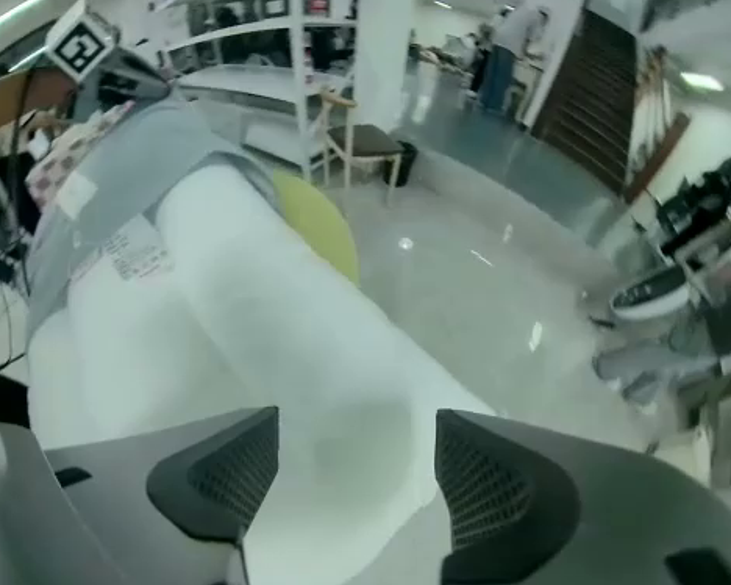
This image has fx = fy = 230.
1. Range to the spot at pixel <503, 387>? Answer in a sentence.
The camera is 3 ft from the spot at pixel <503, 387>.
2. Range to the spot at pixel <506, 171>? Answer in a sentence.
The camera is 5 ft from the spot at pixel <506, 171>.
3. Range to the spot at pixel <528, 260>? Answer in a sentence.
The camera is 5 ft from the spot at pixel <528, 260>.
